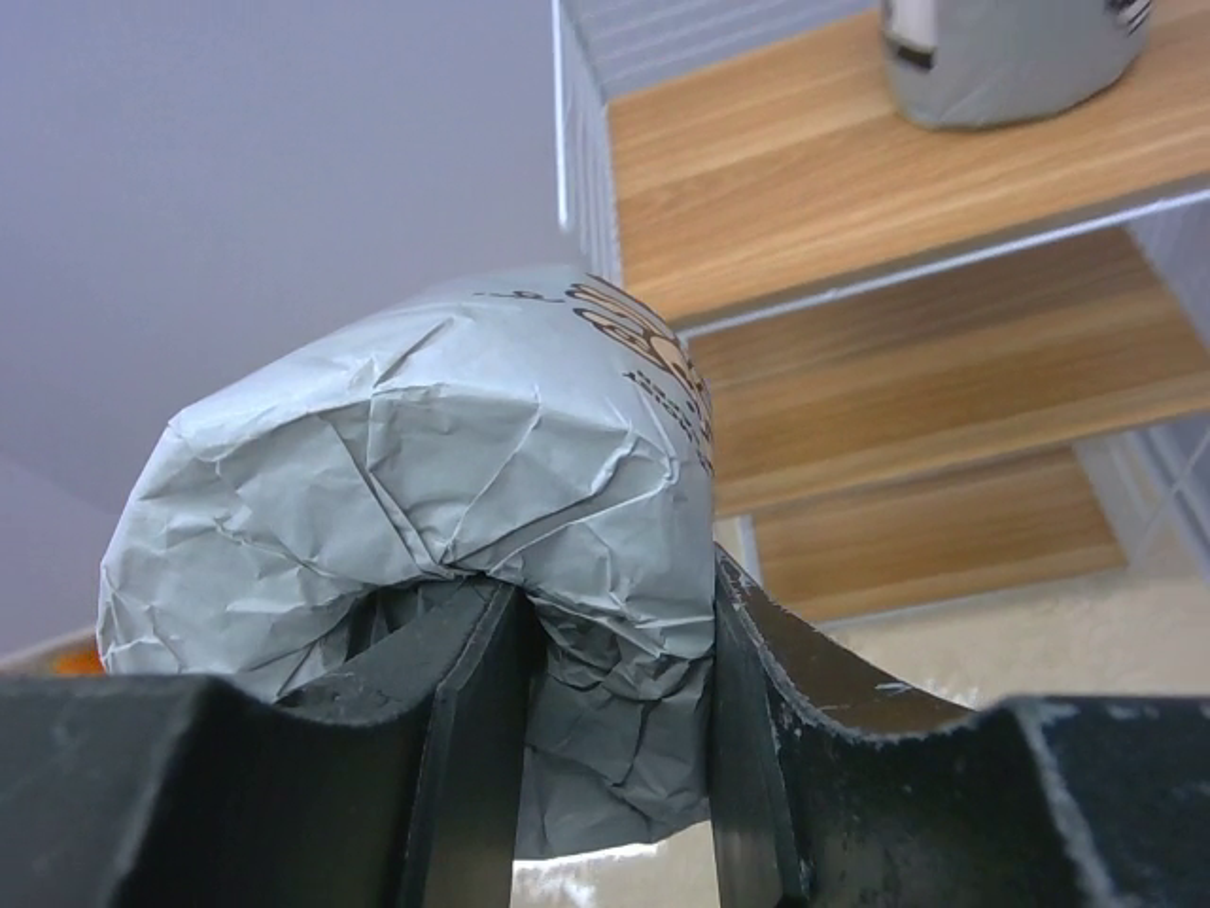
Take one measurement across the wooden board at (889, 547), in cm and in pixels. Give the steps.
Actual span ≈ 28.6 cm
Edge pixels: (764, 573), (1098, 506)
Span in pixels = √((1098 - 764)² + (573 - 506)²) = 341 px
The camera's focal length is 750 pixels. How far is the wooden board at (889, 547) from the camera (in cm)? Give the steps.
Distance from the camera = focal length · actual span / span in pixels = 750 · 28.6 / 341 = 62.9 cm
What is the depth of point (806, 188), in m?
0.349
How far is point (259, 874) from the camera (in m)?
0.042
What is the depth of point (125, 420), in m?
0.814
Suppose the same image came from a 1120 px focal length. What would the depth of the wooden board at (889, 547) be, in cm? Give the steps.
Distance from the camera = focal length · actual span / span in pixels = 1120 · 28.6 / 341 = 93.9 cm
